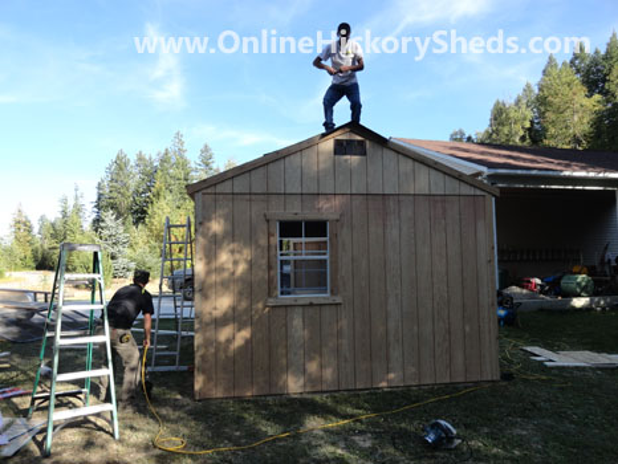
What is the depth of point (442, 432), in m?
4.164
